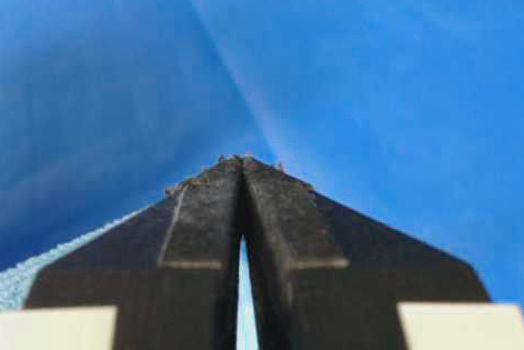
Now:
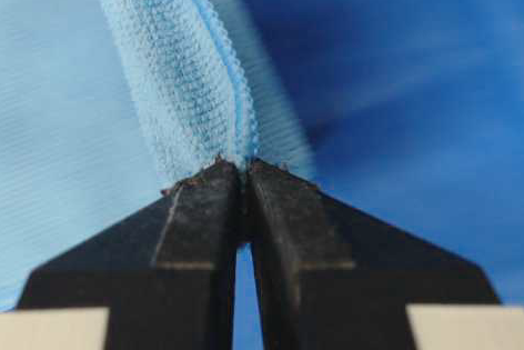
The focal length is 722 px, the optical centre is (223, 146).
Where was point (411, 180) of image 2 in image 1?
hidden
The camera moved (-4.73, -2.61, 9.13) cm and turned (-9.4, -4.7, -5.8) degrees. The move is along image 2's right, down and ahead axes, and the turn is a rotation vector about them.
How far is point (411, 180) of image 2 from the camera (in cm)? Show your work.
In image 1: hidden, so can't triangulate
Depth by eye ≈ 21.4 cm
